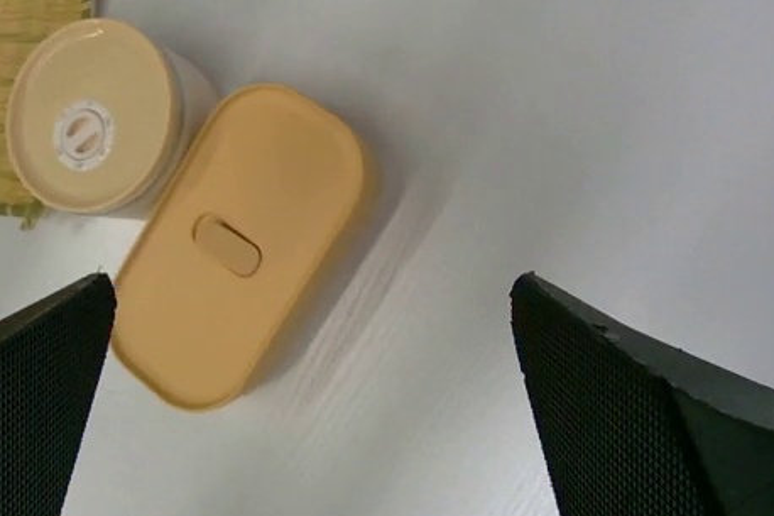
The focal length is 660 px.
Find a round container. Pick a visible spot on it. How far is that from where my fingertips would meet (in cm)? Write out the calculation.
Where the fingertips would meet: at (307, 285), depth ≈ 14.9 cm
Round container: at (109, 109), depth ≈ 38.4 cm
Ahead = object depth - fingertip depth = 38.4 - 14.9 = 23.5 cm
Right of the fingertips ≈ -12.1 cm
Down from the fingertips ≈ -7.0 cm
Total distance = √(ahead² + right² + down²) = √(23.5² + (-12.1)² + (-7.0)²) = 27.3 cm
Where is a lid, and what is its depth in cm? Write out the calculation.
Position in the image: (269, 185)
Edge pixels: (149, 382), (321, 107)
Apparent span = √((321 - 149)² + (382 - 107)²) = 324 px
Actual span ≈ 18.6 cm
Depth = focal length × actual span / apparent span = 660 × 18.6 / 324 = 37.9 cm
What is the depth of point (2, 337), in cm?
10.1
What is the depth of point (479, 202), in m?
0.380
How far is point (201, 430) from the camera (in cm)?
41.7
